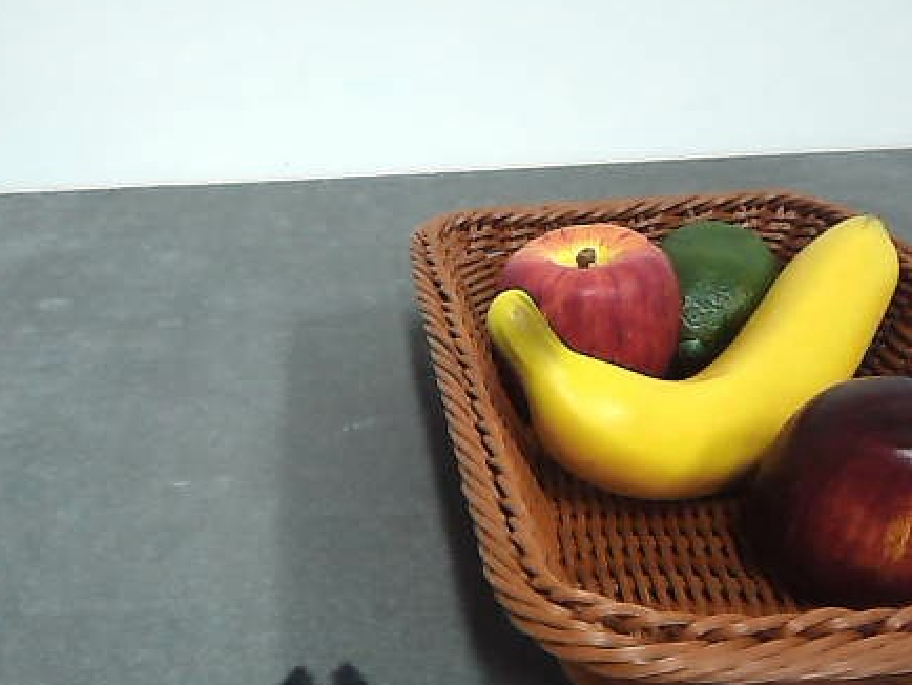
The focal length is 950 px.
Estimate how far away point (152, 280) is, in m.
0.551
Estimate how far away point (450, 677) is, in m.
0.280
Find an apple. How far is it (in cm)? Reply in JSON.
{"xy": [599, 280], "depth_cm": 33.6}
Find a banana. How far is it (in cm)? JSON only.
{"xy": [648, 438], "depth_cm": 29.8}
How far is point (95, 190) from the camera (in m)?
0.704
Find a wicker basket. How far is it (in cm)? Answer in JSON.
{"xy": [667, 627], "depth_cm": 20.5}
